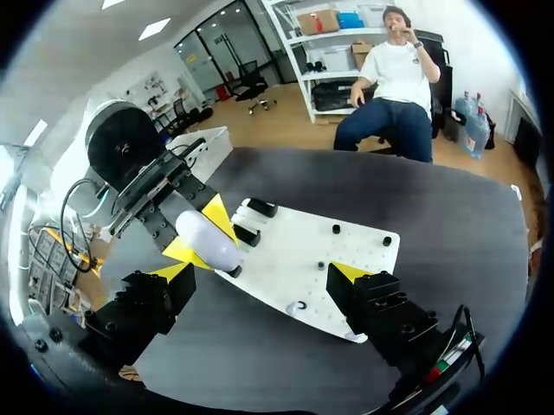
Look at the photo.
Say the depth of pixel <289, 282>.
0.239 metres

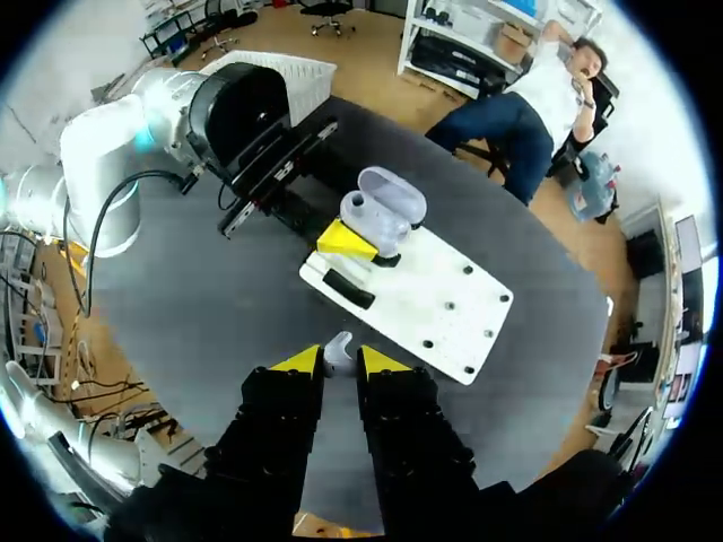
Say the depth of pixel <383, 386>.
0.077 metres

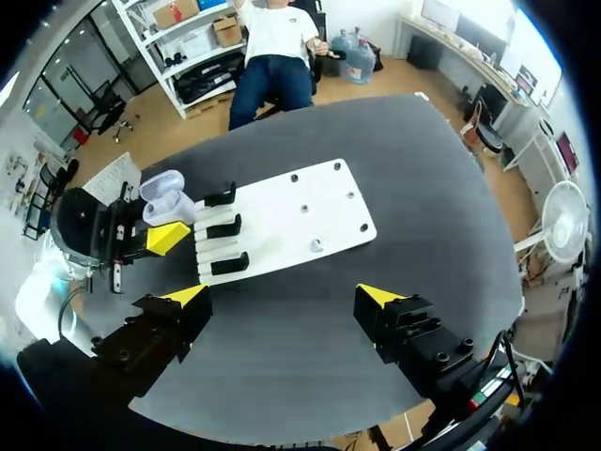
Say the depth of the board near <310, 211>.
0.321 metres

